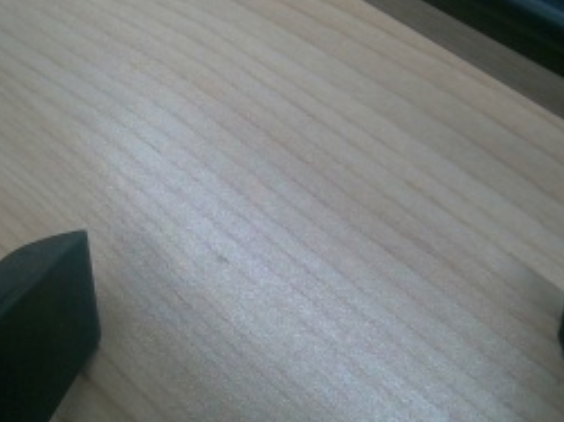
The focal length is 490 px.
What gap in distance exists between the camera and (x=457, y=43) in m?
0.104

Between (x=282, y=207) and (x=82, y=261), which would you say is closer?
(x=82, y=261)

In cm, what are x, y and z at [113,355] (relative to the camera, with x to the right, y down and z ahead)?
(-2.6, 2.3, 7.7)

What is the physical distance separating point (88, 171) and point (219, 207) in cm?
2.6

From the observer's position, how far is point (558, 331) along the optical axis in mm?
75

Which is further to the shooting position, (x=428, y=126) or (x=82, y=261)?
(x=428, y=126)

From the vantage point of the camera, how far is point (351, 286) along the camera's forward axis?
0.263 feet

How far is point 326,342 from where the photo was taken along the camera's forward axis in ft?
0.250

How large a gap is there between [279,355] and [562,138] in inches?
2.62

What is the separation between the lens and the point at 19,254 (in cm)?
6.4

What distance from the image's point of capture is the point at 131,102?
0.100 m

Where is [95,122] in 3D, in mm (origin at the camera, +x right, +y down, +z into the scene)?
(-37, -18, 98)

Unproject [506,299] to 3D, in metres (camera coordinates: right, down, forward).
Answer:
(0.036, 0.014, 0.078)

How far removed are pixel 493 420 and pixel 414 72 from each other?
6.6 centimetres

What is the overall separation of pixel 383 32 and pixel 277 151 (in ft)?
0.125

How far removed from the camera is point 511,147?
0.091 meters

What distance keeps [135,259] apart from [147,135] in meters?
0.026

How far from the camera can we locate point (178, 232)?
86 millimetres

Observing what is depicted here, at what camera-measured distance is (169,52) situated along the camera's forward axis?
0.346ft

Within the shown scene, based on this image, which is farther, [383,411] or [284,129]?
[284,129]

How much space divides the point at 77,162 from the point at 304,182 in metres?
0.043
